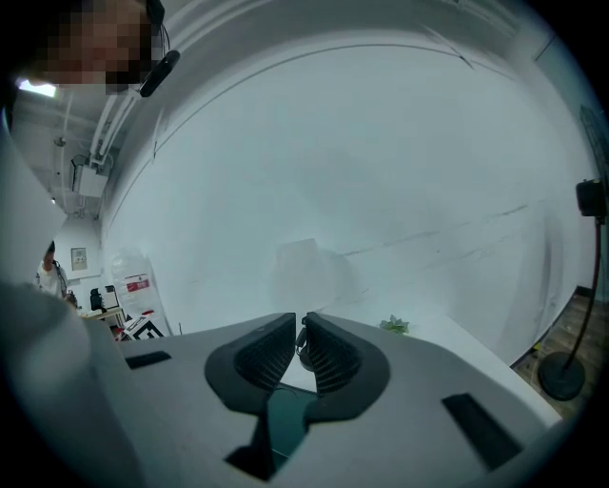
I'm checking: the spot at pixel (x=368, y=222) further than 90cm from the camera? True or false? False.
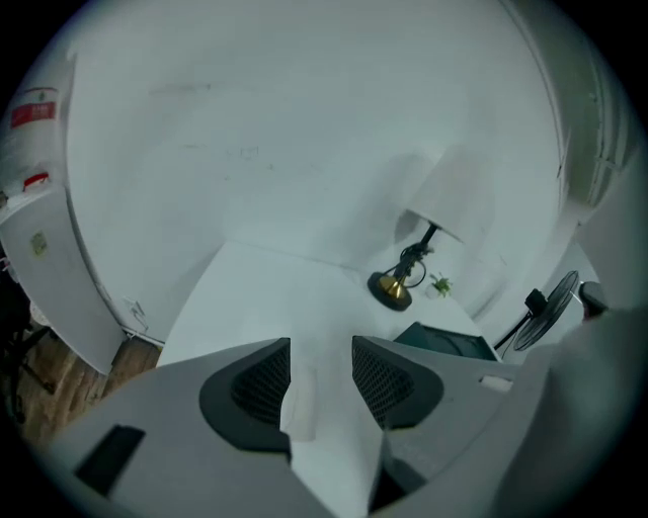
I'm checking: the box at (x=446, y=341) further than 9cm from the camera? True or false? True.
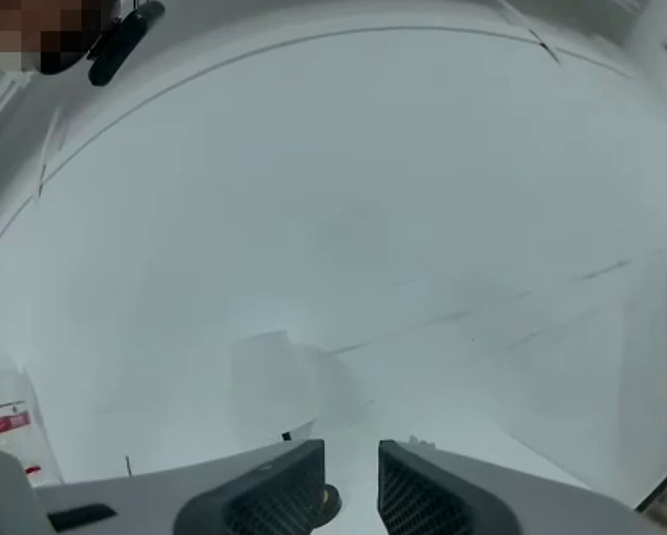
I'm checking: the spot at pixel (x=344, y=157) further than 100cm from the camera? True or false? False.
